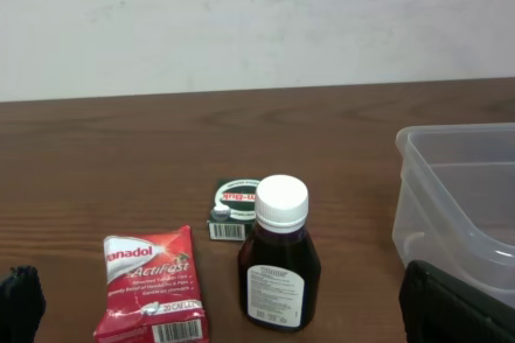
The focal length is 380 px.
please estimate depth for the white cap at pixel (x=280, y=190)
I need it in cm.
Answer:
It's about 21.4 cm away.
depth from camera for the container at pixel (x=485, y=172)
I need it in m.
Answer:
I'd estimate 0.300 m.
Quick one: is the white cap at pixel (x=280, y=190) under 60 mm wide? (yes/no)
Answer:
yes
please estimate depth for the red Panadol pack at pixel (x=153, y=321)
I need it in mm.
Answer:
Around 237 mm.
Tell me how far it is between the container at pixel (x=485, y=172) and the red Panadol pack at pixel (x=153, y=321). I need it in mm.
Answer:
About 277 mm apart.
